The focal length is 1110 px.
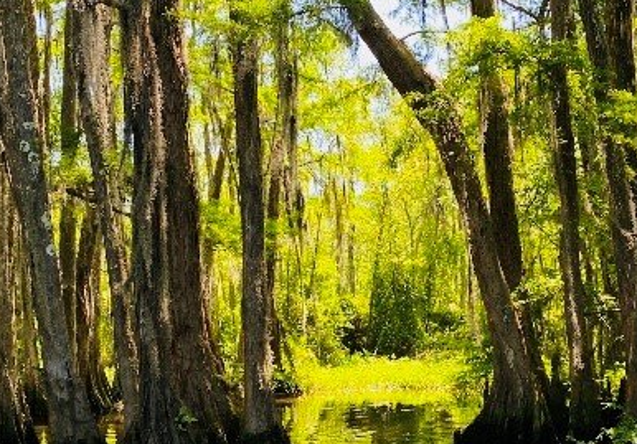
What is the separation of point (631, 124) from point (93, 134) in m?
7.02

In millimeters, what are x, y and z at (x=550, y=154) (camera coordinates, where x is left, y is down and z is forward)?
(-3512, -1023, 16781)

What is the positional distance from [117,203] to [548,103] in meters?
6.34

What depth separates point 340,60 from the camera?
2041cm

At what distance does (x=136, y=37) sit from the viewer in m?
13.6

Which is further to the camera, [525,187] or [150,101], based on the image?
[525,187]

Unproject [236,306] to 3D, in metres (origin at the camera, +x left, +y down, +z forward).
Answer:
(2.08, 2.17, 28.72)

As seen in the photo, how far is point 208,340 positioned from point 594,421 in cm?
576

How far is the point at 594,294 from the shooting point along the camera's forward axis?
17.5 metres

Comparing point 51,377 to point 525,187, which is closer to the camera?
point 51,377

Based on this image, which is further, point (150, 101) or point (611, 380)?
point (611, 380)

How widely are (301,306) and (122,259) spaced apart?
17289 mm

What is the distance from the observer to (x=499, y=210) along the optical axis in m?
17.1

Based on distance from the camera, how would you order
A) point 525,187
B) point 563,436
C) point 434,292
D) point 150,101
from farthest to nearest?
point 434,292 > point 525,187 > point 563,436 > point 150,101

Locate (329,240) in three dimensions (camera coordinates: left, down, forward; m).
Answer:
(-0.41, 0.69, 41.47)

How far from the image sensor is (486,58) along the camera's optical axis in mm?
13861

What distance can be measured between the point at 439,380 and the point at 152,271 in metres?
17.3

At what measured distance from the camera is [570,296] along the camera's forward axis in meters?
15.2

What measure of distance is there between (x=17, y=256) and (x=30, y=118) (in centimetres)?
509

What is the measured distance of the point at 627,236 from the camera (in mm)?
14519

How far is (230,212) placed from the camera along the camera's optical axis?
71.9 ft

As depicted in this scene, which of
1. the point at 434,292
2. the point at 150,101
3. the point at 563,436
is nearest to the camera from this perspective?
the point at 150,101

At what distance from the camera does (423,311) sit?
1616 inches
